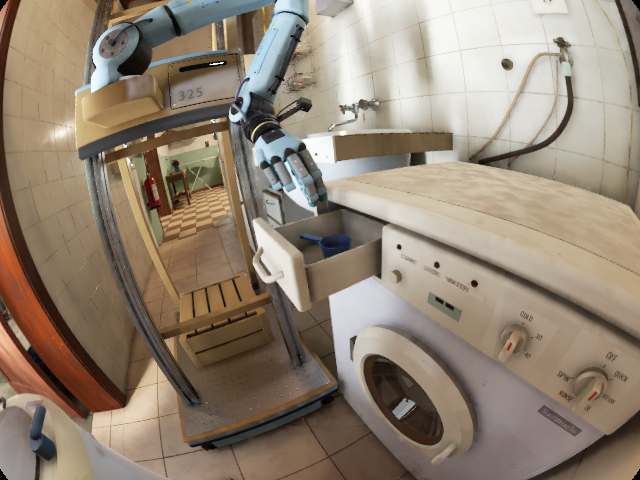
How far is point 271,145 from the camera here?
0.34 metres

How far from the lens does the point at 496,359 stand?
0.598 feet

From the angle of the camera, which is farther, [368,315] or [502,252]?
[368,315]

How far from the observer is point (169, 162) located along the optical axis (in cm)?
505.2

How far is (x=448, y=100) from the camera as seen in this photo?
623 mm

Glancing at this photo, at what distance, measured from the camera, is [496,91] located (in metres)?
0.46

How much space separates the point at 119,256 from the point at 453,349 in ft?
2.39

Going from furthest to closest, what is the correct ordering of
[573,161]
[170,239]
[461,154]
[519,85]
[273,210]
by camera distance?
[170,239], [273,210], [461,154], [519,85], [573,161]

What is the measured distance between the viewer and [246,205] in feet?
1.98

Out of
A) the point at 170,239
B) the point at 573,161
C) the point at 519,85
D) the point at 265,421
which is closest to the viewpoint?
the point at 573,161

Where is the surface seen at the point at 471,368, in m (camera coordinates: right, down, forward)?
(0.194, 0.164, 0.229)

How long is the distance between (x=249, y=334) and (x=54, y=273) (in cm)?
89.4

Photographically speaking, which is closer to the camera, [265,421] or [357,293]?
[357,293]

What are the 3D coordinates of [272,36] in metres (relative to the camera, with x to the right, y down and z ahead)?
(-0.099, -0.422, 0.358)

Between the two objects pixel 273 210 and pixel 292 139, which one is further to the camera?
pixel 273 210

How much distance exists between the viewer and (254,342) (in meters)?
0.83

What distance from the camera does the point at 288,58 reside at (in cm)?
39.5

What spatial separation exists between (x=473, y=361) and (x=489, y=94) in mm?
718

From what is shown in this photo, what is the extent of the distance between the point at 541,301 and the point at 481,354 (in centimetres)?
11.5

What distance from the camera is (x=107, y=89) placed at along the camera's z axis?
0.24 m

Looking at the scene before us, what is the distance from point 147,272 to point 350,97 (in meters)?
2.19

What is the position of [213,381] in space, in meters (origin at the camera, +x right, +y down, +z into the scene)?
(-0.385, 0.511, 0.691)

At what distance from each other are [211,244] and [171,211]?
2.54 meters
